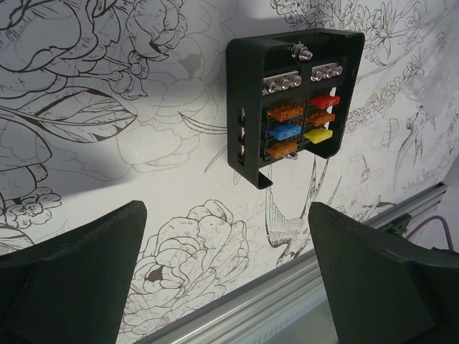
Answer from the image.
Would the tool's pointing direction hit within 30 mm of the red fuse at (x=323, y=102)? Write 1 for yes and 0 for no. 0
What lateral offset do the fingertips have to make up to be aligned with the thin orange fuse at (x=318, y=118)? right: 66 mm
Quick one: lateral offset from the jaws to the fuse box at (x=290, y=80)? right: 42 mm
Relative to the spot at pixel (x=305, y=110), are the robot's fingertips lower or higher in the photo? lower
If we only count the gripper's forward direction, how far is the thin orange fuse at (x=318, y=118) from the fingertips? ~67 mm
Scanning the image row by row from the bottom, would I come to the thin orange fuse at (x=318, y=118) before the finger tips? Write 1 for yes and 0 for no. 0
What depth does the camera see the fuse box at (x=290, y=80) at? ~165 mm
